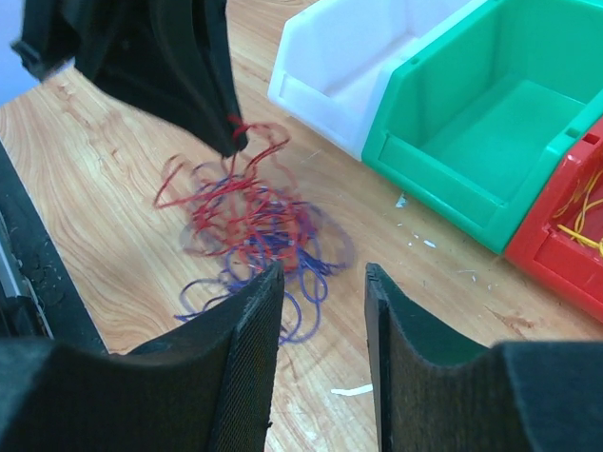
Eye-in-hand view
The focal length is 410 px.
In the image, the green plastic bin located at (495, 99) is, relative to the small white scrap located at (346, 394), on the right.
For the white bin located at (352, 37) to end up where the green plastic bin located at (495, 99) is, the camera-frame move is 12.1cm right, 6.8cm down and 3.3cm back.
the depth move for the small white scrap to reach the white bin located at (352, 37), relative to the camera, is farther
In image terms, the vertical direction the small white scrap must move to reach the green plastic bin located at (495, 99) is up.
